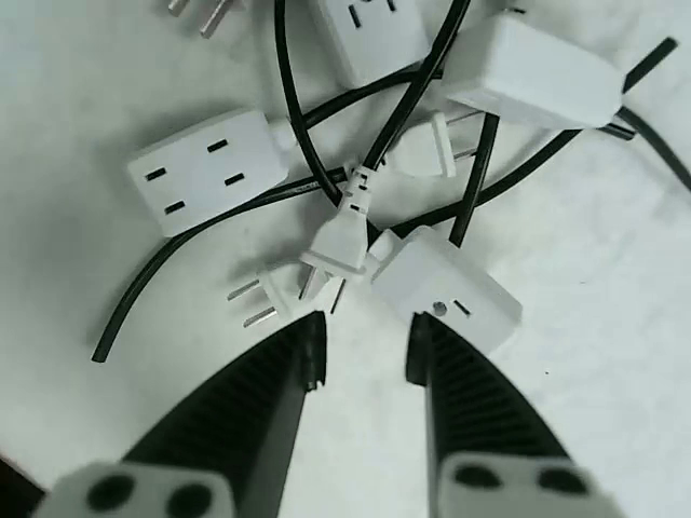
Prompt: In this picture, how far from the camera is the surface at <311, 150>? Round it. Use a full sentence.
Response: Relative to the camera, the surface at <311, 150> sits at a depth of 17 centimetres.

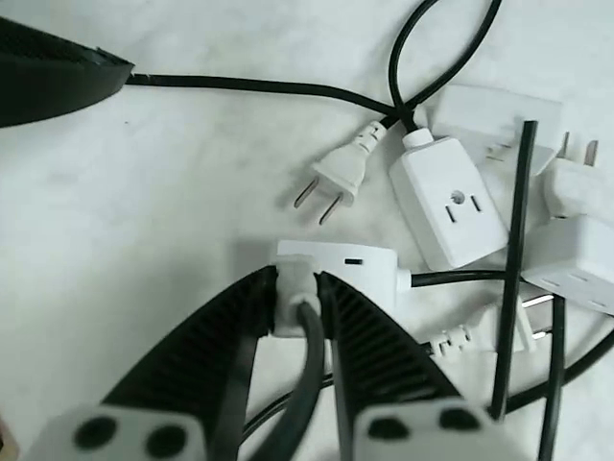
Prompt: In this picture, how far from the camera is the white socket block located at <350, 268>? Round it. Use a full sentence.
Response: Relative to the camera, the white socket block located at <350, 268> sits at a depth of 17 centimetres.

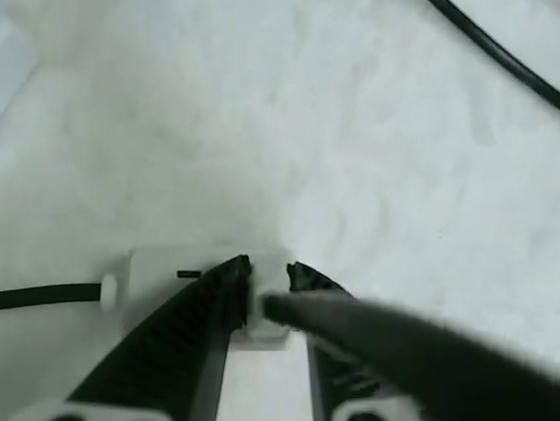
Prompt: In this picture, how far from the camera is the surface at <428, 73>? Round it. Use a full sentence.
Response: Relative to the camera, the surface at <428, 73> sits at a depth of 15 centimetres.

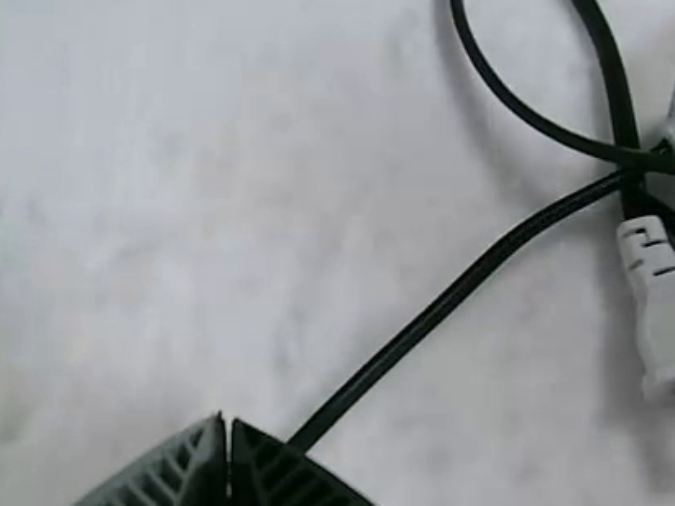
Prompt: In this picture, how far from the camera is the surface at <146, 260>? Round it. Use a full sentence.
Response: Relative to the camera, the surface at <146, 260> sits at a depth of 16 centimetres.

